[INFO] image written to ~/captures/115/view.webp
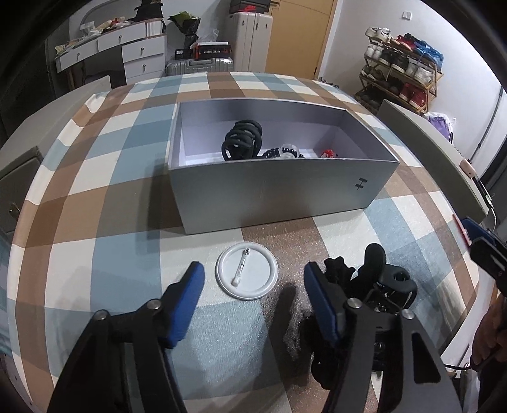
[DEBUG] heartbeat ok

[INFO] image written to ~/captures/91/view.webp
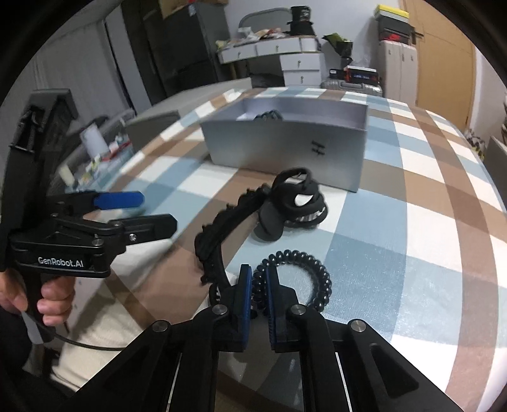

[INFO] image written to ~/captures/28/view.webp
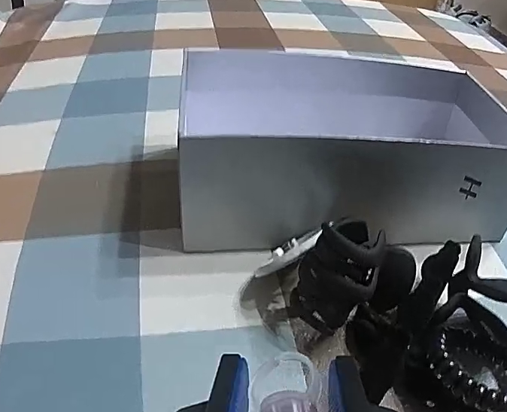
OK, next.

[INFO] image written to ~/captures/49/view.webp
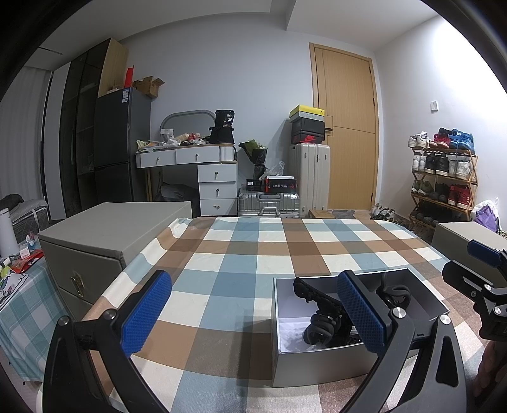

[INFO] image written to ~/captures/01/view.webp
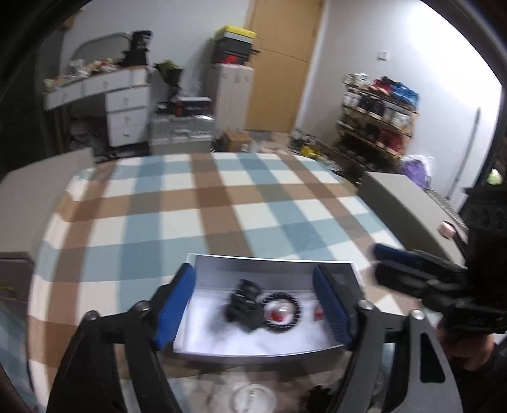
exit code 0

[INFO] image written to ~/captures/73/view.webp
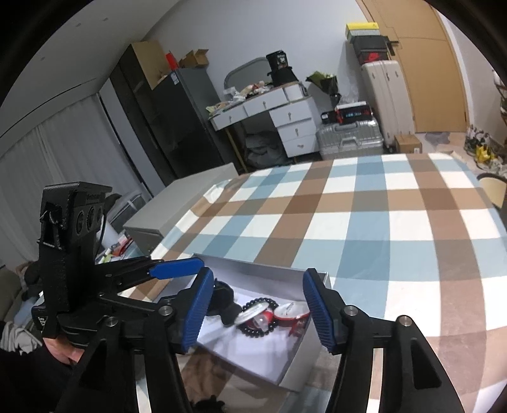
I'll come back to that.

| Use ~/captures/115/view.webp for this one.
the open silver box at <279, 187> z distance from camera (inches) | 4.9 |
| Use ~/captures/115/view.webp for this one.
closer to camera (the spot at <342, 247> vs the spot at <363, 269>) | spot at <363, 269> |
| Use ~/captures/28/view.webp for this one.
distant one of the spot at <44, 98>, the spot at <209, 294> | spot at <44, 98> |
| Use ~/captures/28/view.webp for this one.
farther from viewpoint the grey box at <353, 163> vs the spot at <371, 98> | spot at <371, 98> |
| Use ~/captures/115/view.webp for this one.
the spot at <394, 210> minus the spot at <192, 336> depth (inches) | 3.5 |
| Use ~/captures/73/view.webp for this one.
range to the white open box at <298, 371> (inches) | 4.3 |
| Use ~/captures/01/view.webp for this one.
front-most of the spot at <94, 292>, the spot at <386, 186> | spot at <94, 292> |
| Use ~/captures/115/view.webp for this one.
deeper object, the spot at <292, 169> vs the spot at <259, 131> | spot at <259, 131> |
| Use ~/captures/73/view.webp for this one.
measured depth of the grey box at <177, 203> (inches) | 21.5 |
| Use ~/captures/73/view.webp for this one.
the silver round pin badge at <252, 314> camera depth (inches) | 7.6 |
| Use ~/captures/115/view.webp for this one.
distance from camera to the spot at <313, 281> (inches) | 3.8 |
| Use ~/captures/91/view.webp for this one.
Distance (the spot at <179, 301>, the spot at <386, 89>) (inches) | 69.0 |
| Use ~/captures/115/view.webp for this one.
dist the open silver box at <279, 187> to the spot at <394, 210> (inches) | 6.5 |
